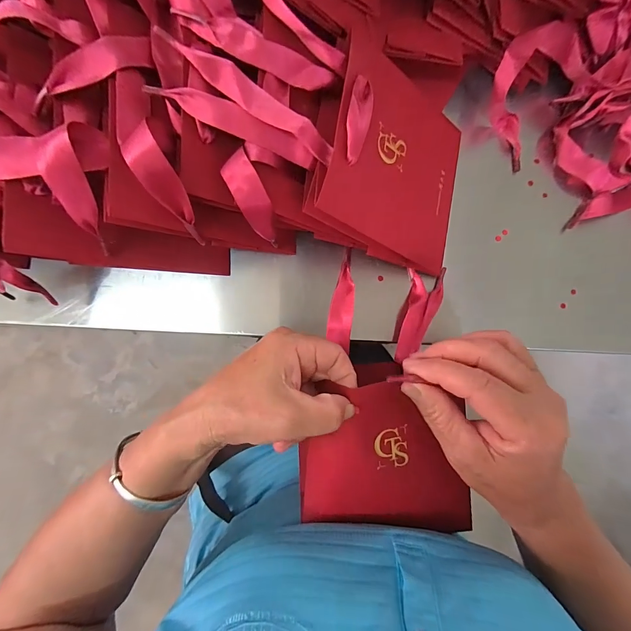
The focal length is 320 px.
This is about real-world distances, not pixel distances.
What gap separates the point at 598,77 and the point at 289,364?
1.266ft

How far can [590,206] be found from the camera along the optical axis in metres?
0.301

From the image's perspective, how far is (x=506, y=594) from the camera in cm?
19.6

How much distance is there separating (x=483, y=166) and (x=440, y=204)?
0.091 m

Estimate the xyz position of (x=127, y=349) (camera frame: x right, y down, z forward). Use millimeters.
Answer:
(-598, 108, 1016)

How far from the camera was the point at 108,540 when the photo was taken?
202 mm

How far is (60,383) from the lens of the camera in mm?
1052

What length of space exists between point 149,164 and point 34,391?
4.052 feet

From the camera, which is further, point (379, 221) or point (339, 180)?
point (379, 221)

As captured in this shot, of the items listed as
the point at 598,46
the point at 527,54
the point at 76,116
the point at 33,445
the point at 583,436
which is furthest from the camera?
the point at 583,436

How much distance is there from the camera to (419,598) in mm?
186

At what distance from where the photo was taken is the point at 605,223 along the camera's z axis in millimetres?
312

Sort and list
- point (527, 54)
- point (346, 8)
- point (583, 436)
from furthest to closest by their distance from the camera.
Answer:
point (583, 436) > point (527, 54) > point (346, 8)

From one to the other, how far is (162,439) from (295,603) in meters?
0.118

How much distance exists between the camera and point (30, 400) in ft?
3.393

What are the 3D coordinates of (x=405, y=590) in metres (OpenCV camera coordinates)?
(0.053, 0.163, 0.189)

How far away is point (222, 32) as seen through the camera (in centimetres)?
20.3

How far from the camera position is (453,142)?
0.979 feet

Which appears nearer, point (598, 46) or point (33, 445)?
point (598, 46)

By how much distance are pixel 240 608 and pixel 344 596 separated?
0.058 metres

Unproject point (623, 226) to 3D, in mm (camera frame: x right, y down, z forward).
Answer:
(295, -86, 313)

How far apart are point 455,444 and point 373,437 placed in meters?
0.055
